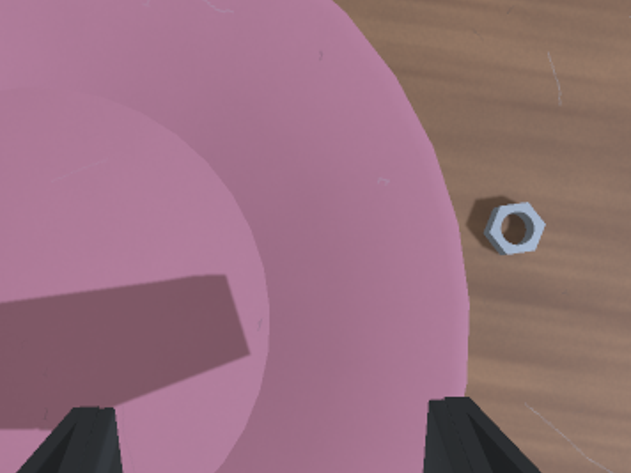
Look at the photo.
Distance of point (264, 294) relative to the nut located at (529, 220)? Answer: 5.5 cm
I want to know how far point (261, 91) is from the camera. Answer: 14.4 cm
What distance is the nut located at (529, 220) from the camera at? Answer: 15.4 cm
